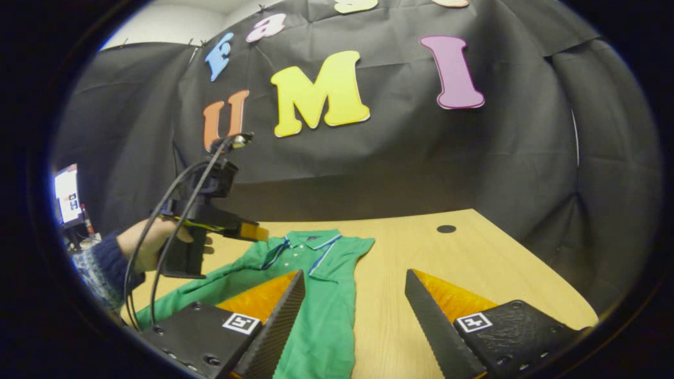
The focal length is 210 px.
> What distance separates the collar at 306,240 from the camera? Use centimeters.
54.3 centimeters
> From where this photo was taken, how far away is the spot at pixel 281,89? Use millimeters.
672 millimeters
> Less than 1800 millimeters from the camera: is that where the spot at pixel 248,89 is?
yep
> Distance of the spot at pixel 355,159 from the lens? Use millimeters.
616 millimeters
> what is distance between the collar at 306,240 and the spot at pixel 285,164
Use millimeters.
311 millimeters
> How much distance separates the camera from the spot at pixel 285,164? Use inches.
27.2 inches
